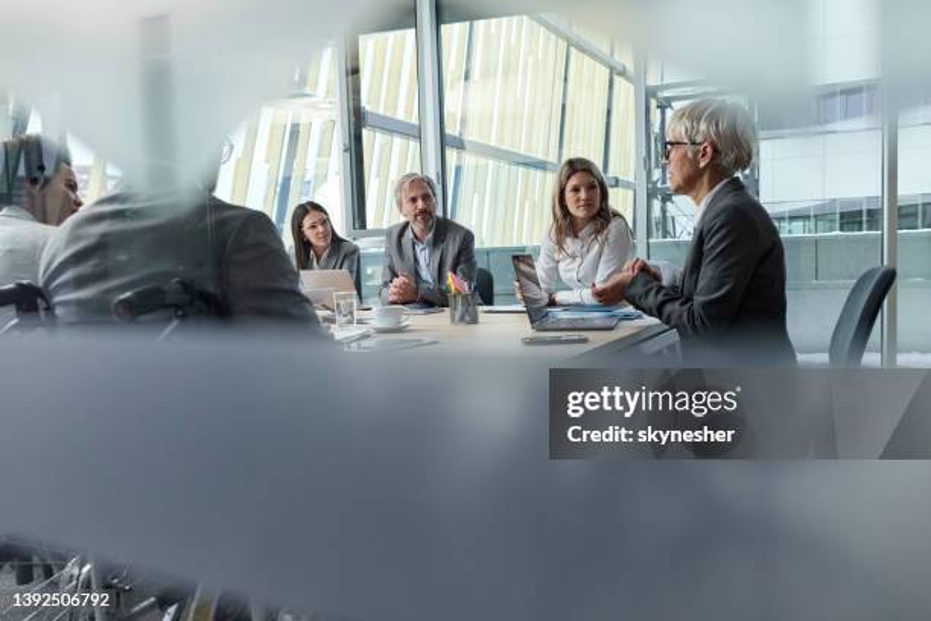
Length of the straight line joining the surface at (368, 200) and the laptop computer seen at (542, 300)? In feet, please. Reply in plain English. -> Straight-line distance, the surface at (368, 200) to the laptop computer seen at (542, 300): 3.2 ft.
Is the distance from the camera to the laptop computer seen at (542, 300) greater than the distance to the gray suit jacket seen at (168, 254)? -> Yes
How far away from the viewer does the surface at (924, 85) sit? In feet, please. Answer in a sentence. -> The surface at (924, 85) has a depth from the camera of 6.9 ft.
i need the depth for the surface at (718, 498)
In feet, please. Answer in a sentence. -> The distance between the lens and the surface at (718, 498) is 7.4 ft.
